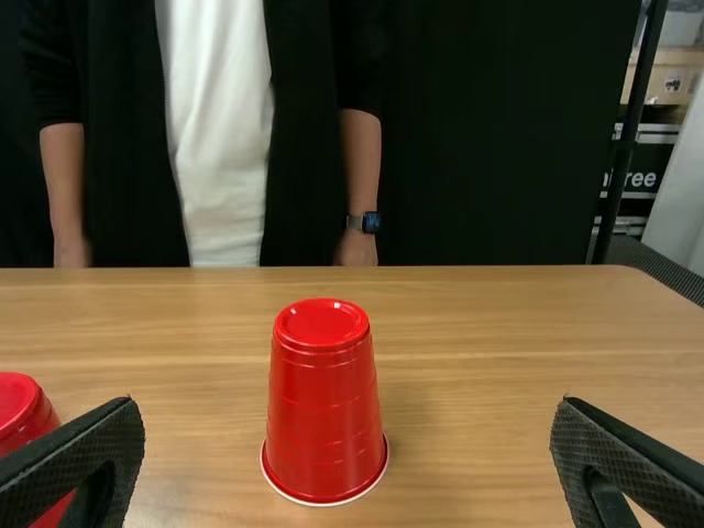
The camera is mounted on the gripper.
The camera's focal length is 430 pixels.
Relative to the camera, the point at (647, 343) sits at a depth of 46 cm.
Of the point at (642, 85) and the point at (98, 138), the camera is closer to the point at (98, 138).
The distance separating the point at (508, 282) and the point at (120, 319) is roughly 51 cm.
In terms of distance to the camera, between the point at (250, 194) and the point at (651, 353) the larger belongs to the point at (250, 194).
A string stretched from the point at (250, 194) to the point at (98, 138) would measure 23 cm.
